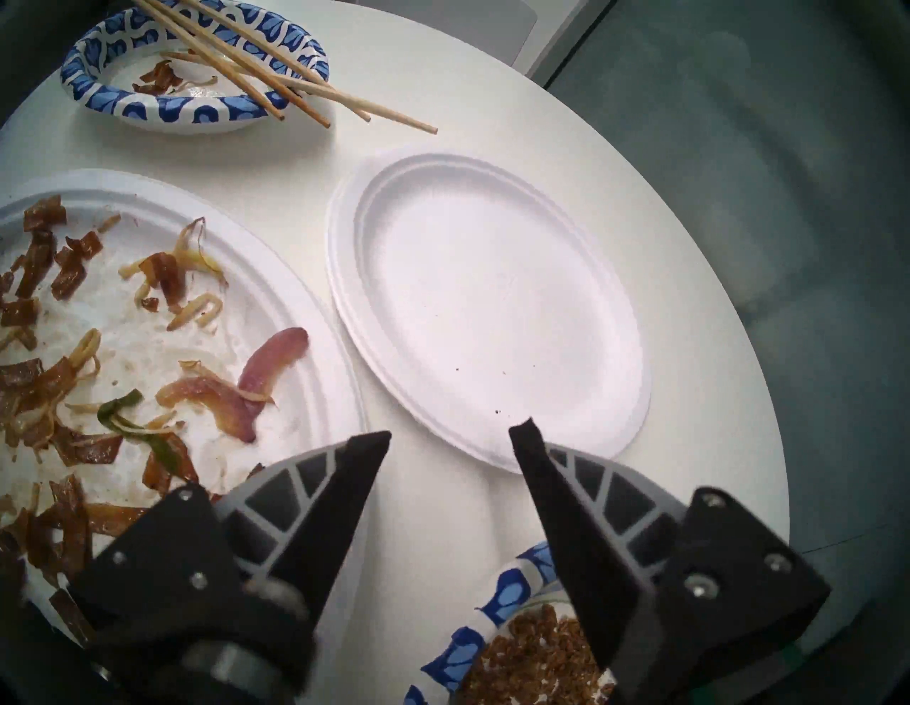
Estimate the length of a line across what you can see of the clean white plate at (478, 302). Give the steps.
Real span: about 24.8 cm
Edge pixels: (353, 173), (621, 449)
Apparent span = sqrt((621 - 353)^2 + (449 - 173)^2) = 385 px
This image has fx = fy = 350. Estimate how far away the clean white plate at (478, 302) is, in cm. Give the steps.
Distance from the camera = focal length * real span / apparent span = 350 * 24.8 / 385 = 22.5 cm
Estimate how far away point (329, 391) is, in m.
0.135
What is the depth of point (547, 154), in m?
0.402
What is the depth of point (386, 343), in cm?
16.4
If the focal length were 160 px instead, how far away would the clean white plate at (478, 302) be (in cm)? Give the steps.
Distance from the camera = focal length * real span / apparent span = 160 * 24.8 / 385 = 10.3 cm
